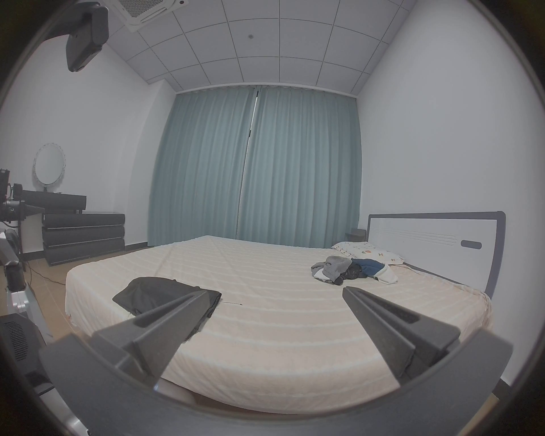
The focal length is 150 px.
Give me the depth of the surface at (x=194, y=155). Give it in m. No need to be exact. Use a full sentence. Relative to the camera, the surface at (x=194, y=155) sits at a depth of 2.00 meters.
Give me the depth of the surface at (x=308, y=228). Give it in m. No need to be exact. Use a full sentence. Relative to the camera, the surface at (x=308, y=228) sits at a depth of 1.95 meters.
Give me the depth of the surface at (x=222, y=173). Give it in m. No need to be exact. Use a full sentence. Relative to the camera, the surface at (x=222, y=173) sits at a depth of 1.99 meters.
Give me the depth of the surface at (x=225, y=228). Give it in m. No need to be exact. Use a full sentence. Relative to the camera, the surface at (x=225, y=228) sits at a depth of 2.00 meters.
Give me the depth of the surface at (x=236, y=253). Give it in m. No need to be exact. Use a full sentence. Relative to the camera, the surface at (x=236, y=253) sits at a depth of 1.12 meters.
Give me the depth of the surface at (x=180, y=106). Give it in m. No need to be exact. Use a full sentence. Relative to the camera, the surface at (x=180, y=106) sits at a depth of 2.02 meters.
